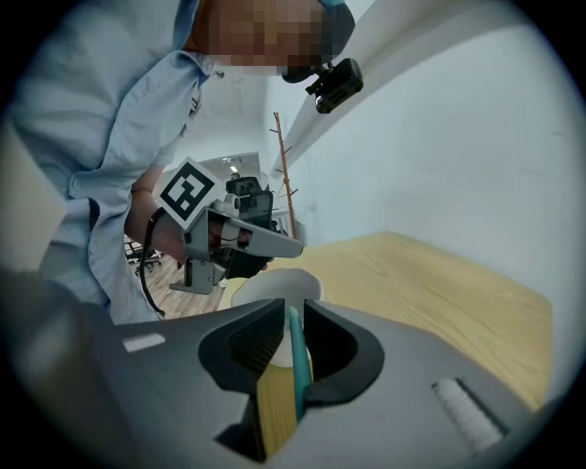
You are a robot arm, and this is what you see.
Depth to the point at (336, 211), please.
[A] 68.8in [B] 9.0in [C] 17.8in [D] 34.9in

D

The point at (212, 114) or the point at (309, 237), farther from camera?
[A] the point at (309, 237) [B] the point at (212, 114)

B

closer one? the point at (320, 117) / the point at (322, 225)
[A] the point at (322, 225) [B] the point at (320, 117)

B

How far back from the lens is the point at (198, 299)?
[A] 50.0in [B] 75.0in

A

